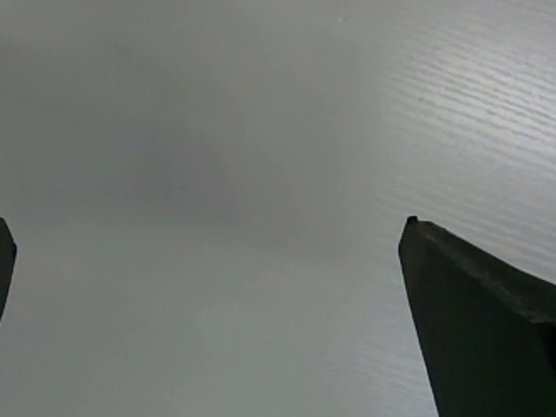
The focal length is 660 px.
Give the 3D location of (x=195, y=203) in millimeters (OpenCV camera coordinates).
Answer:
(-36, -2, 281)

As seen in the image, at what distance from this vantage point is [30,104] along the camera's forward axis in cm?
27.5

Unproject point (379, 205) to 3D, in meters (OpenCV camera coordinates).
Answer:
(0.041, -0.002, 0.276)

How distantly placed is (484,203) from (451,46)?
6.5 cm

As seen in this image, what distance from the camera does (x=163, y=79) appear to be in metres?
0.269

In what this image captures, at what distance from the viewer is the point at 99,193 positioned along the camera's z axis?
28.2cm

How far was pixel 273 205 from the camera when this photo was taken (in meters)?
0.278

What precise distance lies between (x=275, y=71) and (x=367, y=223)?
0.242 ft

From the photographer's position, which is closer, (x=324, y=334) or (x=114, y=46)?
(x=114, y=46)

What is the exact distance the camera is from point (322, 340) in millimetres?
291

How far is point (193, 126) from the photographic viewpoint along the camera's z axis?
27.3 cm

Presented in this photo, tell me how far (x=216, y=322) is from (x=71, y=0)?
0.498 ft

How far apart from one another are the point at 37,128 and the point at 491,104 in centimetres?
19.0

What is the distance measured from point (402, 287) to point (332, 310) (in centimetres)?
3.1

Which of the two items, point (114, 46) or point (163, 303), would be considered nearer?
point (114, 46)

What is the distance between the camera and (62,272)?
0.292m

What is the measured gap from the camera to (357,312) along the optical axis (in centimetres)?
28.7

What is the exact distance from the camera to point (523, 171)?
0.881 feet

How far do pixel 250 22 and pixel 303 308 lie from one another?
0.405 feet

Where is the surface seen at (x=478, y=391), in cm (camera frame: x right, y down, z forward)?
(3.1, 2.9, 10.8)

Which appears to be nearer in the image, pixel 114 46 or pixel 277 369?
pixel 114 46
